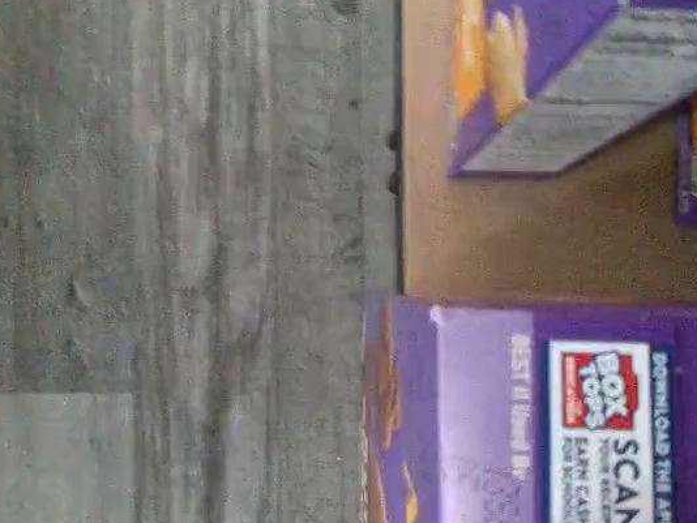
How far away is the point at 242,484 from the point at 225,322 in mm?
87

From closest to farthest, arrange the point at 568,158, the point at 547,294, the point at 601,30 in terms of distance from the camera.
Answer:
the point at 601,30, the point at 568,158, the point at 547,294

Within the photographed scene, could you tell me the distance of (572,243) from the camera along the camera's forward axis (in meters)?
0.360

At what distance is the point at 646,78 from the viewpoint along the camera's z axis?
0.210 metres

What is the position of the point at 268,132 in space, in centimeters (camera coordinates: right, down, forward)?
(-4.3, -7.0, 42.7)

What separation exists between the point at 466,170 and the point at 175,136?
16.9cm

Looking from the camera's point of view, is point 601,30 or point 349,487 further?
point 349,487

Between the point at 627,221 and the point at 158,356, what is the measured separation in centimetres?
24.4

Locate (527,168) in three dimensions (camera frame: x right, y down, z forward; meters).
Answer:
(0.076, -0.039, 0.336)

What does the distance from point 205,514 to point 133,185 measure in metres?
0.179

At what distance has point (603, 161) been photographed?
0.362 metres

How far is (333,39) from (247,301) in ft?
0.490

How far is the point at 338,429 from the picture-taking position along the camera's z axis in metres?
0.420

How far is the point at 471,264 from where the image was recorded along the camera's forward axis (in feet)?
1.174

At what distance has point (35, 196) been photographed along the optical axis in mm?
417

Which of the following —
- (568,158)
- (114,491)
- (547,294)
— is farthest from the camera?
(114,491)

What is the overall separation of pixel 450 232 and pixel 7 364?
0.241 m

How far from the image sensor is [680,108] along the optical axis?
1.172 ft

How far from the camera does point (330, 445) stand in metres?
0.419

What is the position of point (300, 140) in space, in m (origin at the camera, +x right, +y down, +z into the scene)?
(-0.026, -0.066, 0.428)

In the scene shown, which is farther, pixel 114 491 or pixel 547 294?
pixel 114 491

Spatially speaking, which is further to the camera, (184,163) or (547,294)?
(184,163)

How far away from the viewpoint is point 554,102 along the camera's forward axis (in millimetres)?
232
